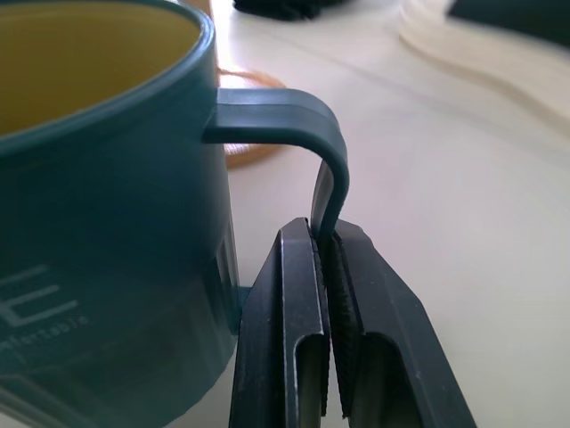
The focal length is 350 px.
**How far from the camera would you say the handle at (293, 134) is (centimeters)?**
6.4 centimeters.

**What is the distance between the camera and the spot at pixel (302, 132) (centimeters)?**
6.4 centimeters.

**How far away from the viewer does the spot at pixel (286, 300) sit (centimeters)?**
6.2 centimeters.

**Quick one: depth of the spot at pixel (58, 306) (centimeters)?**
6.1 centimeters.

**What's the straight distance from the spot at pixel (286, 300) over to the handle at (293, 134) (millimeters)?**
30 millimeters.

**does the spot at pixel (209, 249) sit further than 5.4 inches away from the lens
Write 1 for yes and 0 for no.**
0

